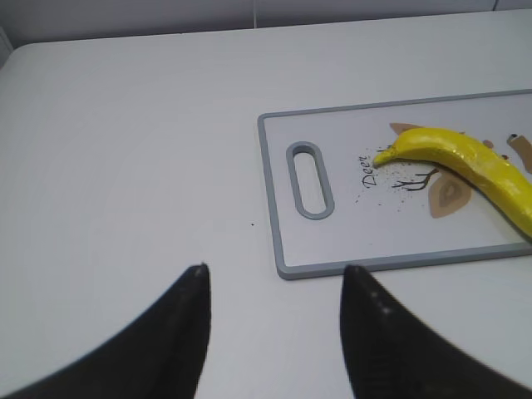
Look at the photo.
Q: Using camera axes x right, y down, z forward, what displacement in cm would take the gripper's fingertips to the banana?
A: (19.6, -6.8, 30.2)
